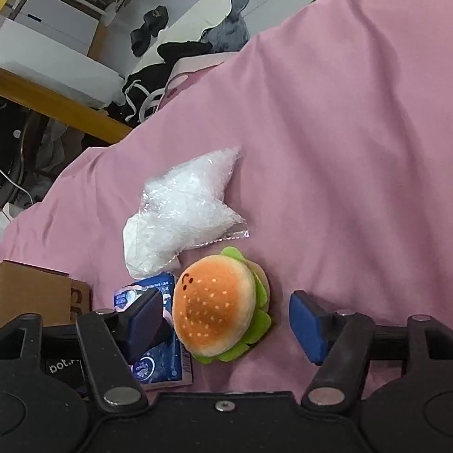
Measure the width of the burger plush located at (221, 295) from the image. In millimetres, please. about 50 mm
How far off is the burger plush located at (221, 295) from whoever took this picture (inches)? about 5.9 in
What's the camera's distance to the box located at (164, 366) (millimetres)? about 183 mm
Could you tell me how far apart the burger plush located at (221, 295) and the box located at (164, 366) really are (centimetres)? about 6.9 cm
